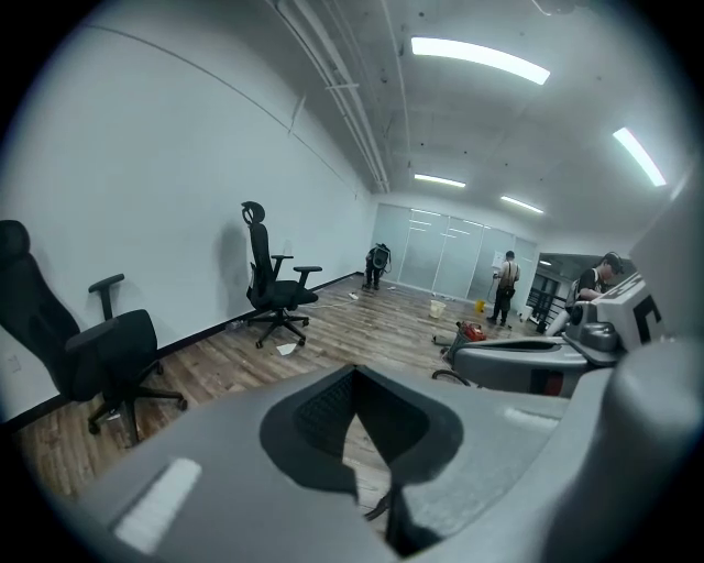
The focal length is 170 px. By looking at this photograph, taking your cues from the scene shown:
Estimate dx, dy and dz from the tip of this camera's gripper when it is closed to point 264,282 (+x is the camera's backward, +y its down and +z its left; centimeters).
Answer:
(-108.2, -5.7, 70.9)

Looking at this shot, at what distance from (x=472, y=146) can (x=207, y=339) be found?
17.948 ft

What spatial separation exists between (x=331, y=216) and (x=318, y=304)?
1.61 m

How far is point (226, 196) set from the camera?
1072 mm

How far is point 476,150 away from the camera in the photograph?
104.01 inches

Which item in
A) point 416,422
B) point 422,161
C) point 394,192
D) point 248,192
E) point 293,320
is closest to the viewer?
point 416,422

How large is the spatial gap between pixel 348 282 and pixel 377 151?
116.10 inches

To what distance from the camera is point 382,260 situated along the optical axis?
3.59m

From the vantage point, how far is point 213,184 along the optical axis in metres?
0.94

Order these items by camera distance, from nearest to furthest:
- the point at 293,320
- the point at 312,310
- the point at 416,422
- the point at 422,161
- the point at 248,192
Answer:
the point at 416,422, the point at 248,192, the point at 293,320, the point at 312,310, the point at 422,161

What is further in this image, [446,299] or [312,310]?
[446,299]

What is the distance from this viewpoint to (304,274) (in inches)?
50.77

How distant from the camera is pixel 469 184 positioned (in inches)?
155.37

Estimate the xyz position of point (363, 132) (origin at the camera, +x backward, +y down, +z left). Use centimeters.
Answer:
(-207.5, -235.7, -13.1)

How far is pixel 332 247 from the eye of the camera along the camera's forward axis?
3.25 meters

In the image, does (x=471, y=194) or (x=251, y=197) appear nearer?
(x=251, y=197)

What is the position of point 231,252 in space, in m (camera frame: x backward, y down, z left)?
(-1.288, -0.274, 1.117)

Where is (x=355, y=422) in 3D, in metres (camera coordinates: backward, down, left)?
(-0.810, 0.831, -0.004)

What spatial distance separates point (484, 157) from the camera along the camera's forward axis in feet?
9.08

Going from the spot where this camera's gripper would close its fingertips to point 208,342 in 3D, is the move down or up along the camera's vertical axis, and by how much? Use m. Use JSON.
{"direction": "down", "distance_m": 0.466}

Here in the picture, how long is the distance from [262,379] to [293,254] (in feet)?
5.25

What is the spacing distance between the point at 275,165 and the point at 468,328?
260.4cm

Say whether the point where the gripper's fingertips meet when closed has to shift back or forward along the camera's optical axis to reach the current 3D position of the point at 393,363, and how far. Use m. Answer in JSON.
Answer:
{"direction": "forward", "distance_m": 1.314}

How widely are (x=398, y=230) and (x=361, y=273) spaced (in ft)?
5.94

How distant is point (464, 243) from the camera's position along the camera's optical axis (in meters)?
4.27

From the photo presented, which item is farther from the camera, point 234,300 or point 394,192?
point 394,192

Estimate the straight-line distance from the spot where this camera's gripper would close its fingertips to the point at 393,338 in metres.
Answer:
1.92
